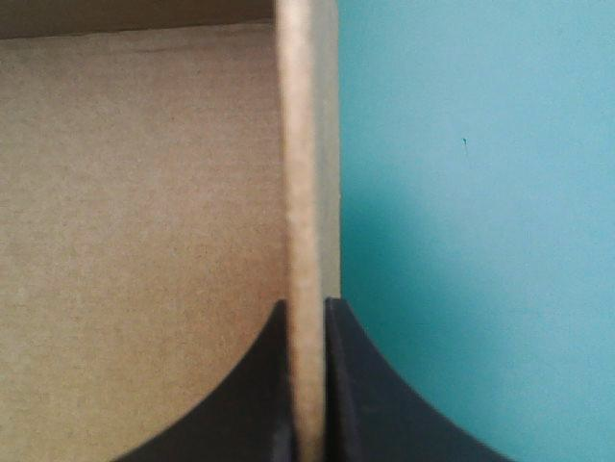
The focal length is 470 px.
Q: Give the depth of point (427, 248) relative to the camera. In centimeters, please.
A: 29.8 centimeters
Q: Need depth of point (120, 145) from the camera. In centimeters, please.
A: 16.8 centimeters
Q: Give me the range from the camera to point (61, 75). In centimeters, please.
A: 16.7 centimeters
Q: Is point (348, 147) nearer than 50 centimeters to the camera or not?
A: Yes
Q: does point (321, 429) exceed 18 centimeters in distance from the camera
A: No
